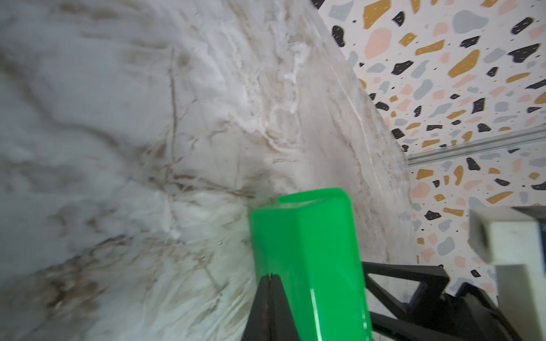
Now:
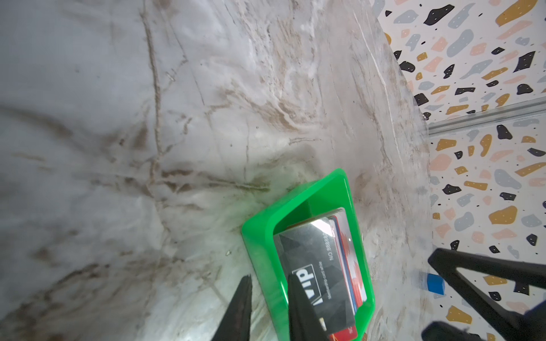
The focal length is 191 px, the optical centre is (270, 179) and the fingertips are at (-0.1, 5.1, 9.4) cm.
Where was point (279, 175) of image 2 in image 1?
[263, 186]
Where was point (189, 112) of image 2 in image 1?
[196, 135]
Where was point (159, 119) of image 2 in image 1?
[175, 138]
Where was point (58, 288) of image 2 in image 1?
[98, 248]
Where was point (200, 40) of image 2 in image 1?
[207, 86]
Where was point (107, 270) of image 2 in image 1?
[131, 241]
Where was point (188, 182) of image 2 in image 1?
[192, 185]
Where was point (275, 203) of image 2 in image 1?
[260, 208]
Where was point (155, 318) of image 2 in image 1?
[160, 285]
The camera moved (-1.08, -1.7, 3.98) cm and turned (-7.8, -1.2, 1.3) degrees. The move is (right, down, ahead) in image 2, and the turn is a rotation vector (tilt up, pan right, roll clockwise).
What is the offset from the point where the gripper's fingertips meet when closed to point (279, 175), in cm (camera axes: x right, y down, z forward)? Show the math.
Match in image 1: (263, 186)
Lens distortion: small, but non-square pixels can throw off triangulation
Depth: about 16.4 cm
Right of the camera = (x - centre x) * depth / focal length = (279 - 270) * 16.4 / 191 = 0.8 cm
Down from the camera = (y - centre y) * depth / focal length = (175 - 179) * 16.4 / 191 = -0.3 cm
From the fingertips = (right, down, depth) - fingertips = (0.8, -0.3, 16.4) - (-0.1, 5.1, 9.4) = (0.9, -5.4, 7.0) cm
Between the fingers? no
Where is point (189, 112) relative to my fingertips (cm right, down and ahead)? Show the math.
Match in image 1: (196, 135)
Lens distortion: small
With the camera's turn undone = (196, 135) rotated by (7.8, 1.2, -1.3) degrees = (196, 109)
Parallax in x = 196 - 189 = 7 px, too small to triangulate
Depth: about 11.7 cm
Right of the camera: about -4.9 cm
Down from the camera: about -3.8 cm
From the fingertips = (right, down, depth) - fingertips = (-4.9, -3.8, 11.7) - (-0.1, 5.1, 9.4) = (-4.8, -8.9, 2.3) cm
Between the fingers? no
